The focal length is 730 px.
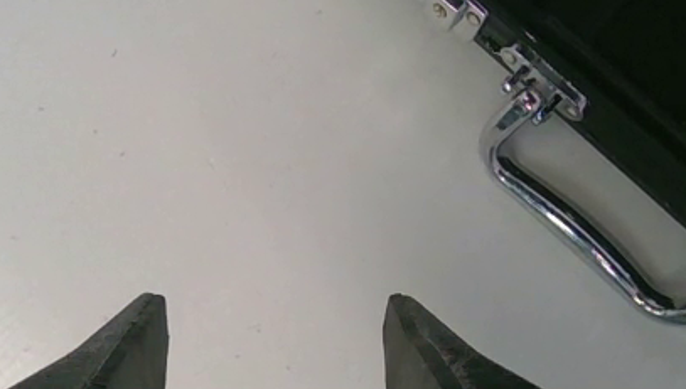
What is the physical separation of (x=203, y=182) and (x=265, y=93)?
0.140 ft

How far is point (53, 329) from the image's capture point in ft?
0.875

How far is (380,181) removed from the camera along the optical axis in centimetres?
28.3

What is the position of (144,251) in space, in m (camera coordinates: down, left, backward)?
(0.022, 0.077, -0.273)

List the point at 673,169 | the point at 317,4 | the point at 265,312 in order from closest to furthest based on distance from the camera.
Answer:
the point at 673,169, the point at 265,312, the point at 317,4

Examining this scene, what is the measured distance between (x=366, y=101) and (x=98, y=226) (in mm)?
115

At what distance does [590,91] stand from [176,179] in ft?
0.499

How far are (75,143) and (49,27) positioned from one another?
0.049m

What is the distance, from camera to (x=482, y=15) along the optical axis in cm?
25.6

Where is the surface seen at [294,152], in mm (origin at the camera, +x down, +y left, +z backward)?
(-16, 19, -282)

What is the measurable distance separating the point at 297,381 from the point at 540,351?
9.1cm

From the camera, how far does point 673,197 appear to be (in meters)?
0.262

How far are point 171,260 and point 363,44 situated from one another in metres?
0.113

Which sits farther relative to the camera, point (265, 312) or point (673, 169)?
point (265, 312)

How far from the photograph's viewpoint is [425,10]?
26.5 cm

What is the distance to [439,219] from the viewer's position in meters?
0.281

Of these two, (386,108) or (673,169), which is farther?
(386,108)

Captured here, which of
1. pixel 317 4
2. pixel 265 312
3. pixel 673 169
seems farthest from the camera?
pixel 317 4

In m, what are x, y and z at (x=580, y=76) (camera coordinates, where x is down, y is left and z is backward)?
(-0.039, -0.078, -0.251)

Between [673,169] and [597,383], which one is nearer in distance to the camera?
[673,169]

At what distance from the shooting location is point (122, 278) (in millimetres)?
271

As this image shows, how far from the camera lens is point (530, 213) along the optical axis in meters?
0.284

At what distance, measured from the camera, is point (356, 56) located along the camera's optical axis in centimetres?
29.0
